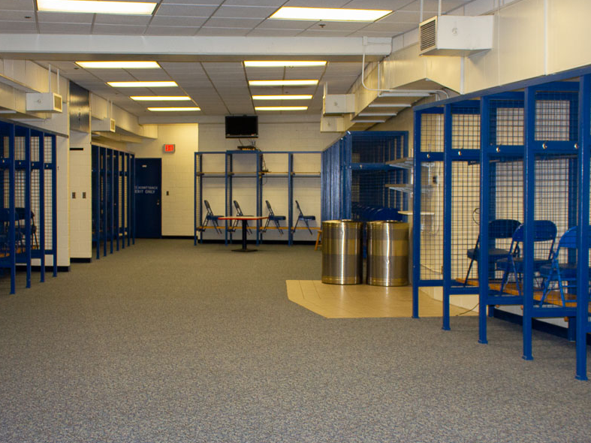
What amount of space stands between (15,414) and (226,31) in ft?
20.3

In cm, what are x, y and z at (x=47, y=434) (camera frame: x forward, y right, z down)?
(355, -117, 100)

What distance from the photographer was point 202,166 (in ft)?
60.4

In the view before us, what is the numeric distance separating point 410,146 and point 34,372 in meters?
7.00

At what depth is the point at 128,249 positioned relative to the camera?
1610 centimetres

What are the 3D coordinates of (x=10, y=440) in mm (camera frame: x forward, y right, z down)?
(3455, -1309, 1004)

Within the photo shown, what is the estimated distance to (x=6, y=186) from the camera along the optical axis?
12.2 meters

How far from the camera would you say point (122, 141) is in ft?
61.4

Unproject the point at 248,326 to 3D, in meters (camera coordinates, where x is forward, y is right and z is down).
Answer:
(6.62, -0.41, 0.91)

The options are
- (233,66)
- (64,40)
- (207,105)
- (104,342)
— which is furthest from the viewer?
(207,105)

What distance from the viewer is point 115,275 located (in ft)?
36.2

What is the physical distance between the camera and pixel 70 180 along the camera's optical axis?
13090 millimetres

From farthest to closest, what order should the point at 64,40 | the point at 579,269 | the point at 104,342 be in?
the point at 64,40, the point at 104,342, the point at 579,269

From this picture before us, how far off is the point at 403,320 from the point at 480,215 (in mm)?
1728

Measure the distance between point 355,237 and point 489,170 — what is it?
333 centimetres

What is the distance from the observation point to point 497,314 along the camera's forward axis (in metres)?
7.45

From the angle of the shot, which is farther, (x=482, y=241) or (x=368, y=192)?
(x=368, y=192)

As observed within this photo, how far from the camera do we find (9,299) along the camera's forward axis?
8.46 m

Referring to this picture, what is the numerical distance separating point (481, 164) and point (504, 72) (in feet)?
4.65

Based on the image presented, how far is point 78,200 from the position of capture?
13.0 m

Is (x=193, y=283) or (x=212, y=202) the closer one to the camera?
(x=193, y=283)

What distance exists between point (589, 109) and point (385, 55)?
534cm
